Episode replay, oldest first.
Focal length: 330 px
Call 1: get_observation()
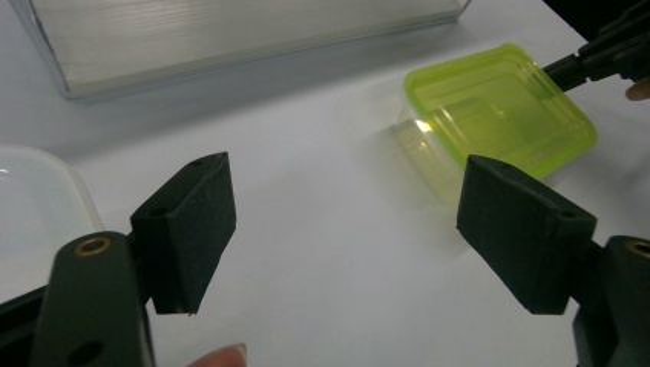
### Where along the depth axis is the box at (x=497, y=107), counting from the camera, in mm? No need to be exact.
Roughly 266 mm.

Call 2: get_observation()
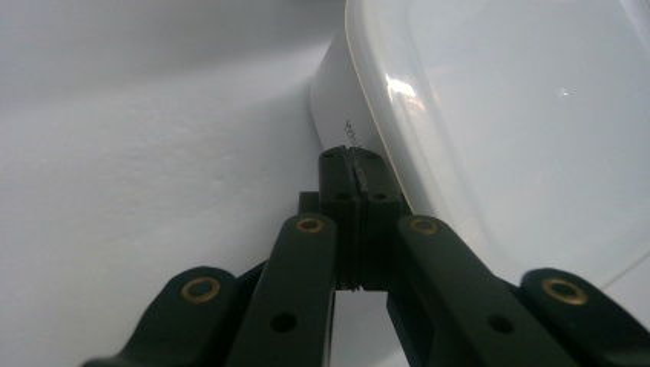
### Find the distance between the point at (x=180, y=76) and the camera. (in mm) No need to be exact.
Roughly 126 mm from the viewpoint.

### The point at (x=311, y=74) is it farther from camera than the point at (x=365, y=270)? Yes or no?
Yes

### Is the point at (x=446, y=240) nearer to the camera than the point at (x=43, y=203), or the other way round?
Pretty sure it's the point at (x=446, y=240).

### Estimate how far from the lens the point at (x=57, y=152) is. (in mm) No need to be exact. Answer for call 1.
194 mm, roughly.

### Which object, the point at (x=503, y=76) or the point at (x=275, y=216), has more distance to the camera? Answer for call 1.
The point at (x=503, y=76).

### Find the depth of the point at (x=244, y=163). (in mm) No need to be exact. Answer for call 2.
Approximately 129 mm.

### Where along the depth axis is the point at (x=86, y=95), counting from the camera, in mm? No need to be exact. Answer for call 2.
The camera is 115 mm from the point at (x=86, y=95).

